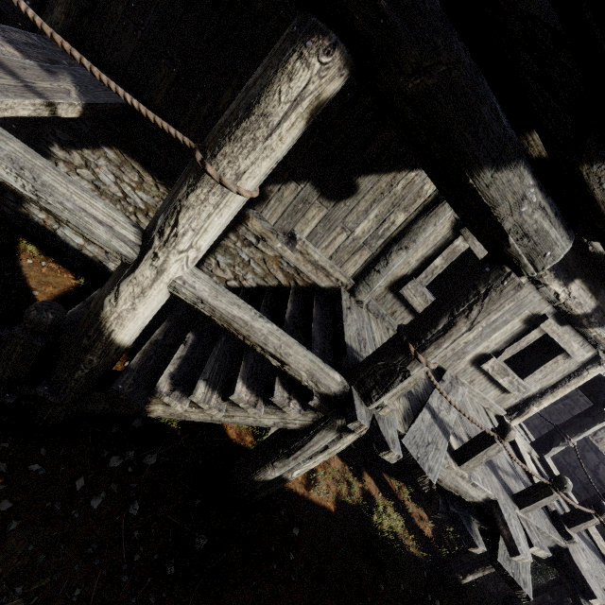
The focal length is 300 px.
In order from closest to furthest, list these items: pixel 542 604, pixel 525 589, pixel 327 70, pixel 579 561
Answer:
pixel 327 70
pixel 525 589
pixel 579 561
pixel 542 604

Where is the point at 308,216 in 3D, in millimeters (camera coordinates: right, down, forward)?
(89, -1242, 4391)

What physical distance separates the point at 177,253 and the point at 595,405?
940cm

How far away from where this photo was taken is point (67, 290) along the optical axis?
14.7ft

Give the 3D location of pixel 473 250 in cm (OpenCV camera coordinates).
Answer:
(266, -80, 472)

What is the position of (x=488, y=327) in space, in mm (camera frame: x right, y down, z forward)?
(3351, 452, 5457)

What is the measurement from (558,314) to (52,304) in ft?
23.8

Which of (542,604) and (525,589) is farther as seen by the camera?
(542,604)

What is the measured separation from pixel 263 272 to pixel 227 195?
2728mm

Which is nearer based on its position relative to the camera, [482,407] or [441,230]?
[441,230]

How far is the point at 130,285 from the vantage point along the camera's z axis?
93.6 inches

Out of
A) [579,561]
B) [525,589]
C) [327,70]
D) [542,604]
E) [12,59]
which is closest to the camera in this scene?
[327,70]

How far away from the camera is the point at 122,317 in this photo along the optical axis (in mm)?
2516

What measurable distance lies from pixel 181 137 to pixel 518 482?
21.8ft

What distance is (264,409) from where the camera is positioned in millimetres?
3129

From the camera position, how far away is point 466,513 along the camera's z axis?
4.06 m

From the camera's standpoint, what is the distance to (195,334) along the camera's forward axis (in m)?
3.72

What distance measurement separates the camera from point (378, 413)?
3.14 metres

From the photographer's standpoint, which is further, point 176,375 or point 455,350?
point 455,350

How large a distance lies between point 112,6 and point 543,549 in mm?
8240

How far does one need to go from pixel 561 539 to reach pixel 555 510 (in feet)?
1.39

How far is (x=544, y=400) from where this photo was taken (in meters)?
6.21

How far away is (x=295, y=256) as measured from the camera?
4.64 meters
